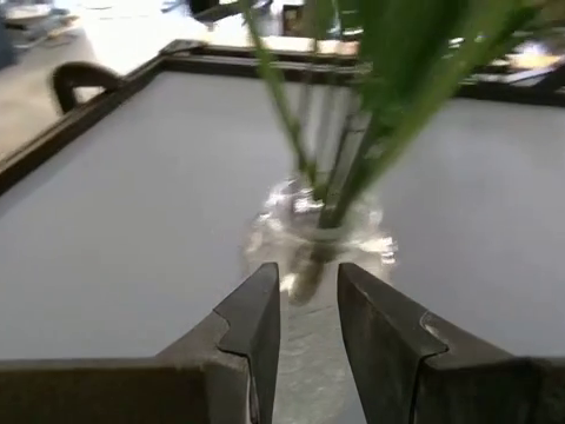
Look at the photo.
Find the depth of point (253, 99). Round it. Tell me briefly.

Looks like 47 centimeters.

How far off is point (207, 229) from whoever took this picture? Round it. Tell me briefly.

30 centimeters.

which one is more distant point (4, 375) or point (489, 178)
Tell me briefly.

Farther: point (489, 178)

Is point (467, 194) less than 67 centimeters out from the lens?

yes

